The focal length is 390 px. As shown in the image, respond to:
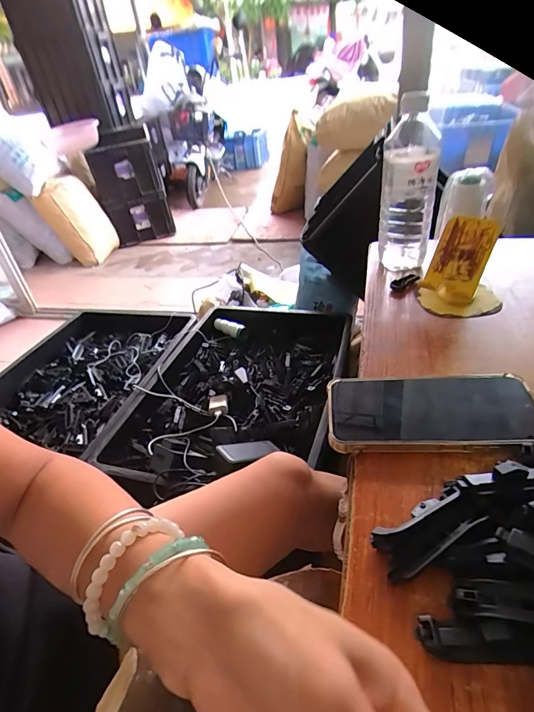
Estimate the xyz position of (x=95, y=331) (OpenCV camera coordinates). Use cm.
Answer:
(-52.1, -7.6, 119.2)

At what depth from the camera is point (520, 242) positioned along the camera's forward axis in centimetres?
63.2

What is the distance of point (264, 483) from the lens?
1.313 ft

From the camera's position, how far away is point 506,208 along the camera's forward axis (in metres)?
1.448

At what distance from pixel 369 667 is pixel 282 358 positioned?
33.87 inches

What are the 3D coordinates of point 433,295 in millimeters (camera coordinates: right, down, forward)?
(208, -75, 491)

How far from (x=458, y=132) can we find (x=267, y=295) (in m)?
1.329

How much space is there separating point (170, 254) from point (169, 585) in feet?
8.161

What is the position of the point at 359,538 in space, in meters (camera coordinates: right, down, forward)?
(0.061, 0.121, 0.260)

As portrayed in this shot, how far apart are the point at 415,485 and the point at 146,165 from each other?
268.9cm

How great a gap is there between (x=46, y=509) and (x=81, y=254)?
8.099ft

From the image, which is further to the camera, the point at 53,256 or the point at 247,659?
the point at 53,256

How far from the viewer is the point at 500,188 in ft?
4.424

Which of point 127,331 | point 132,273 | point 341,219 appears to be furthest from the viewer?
point 132,273

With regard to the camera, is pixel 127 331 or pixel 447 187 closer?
pixel 447 187

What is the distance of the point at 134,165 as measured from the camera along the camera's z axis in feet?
8.060

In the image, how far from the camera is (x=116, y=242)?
2.589 metres

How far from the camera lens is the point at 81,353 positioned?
1129mm

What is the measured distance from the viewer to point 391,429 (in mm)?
316

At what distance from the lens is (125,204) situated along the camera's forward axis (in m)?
2.507

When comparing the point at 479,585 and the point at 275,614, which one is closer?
the point at 275,614

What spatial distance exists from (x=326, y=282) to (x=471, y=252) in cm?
66.1

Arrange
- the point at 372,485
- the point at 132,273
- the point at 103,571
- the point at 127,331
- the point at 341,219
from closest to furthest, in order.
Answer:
the point at 103,571 < the point at 372,485 < the point at 341,219 < the point at 127,331 < the point at 132,273
